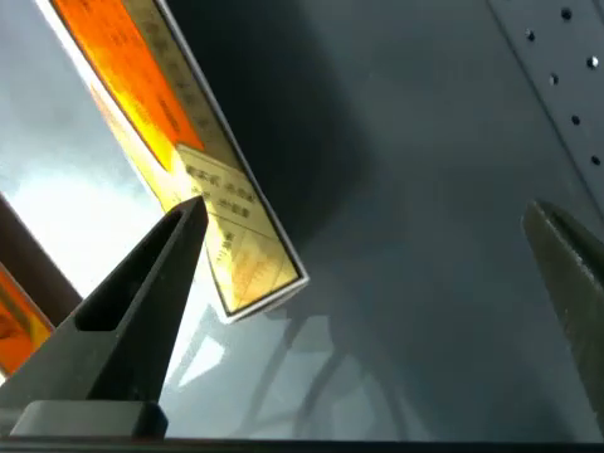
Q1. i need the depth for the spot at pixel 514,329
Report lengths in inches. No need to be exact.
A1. 9 inches, roughly.

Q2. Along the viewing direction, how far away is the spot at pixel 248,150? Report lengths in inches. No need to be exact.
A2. 8 inches, roughly.

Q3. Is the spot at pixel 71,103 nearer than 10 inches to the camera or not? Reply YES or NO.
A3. YES.

